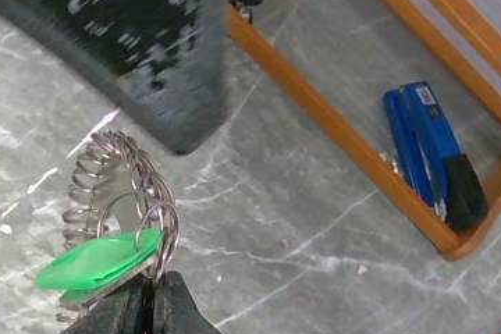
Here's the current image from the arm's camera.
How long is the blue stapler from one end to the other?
Approximately 5.9 inches
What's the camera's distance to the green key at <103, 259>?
Approximately 5.6 inches
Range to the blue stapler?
Approximately 20.1 inches
